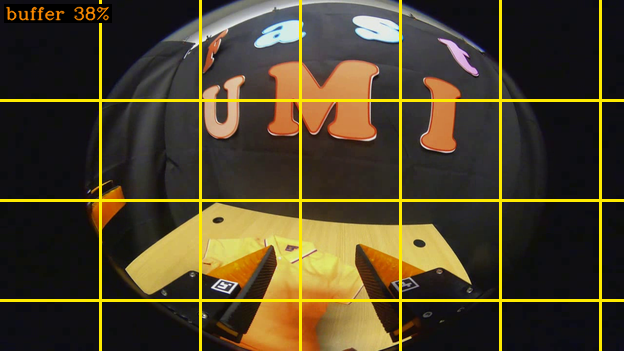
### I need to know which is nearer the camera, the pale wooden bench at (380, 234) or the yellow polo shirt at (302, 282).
The yellow polo shirt

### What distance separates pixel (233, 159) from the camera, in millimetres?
591 millimetres

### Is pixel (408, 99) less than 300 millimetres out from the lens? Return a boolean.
False

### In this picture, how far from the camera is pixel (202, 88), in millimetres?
465 millimetres

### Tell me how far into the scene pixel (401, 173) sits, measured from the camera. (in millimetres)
475 millimetres

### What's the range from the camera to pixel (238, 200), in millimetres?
691 millimetres

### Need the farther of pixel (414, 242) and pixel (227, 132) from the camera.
Pixel (227, 132)

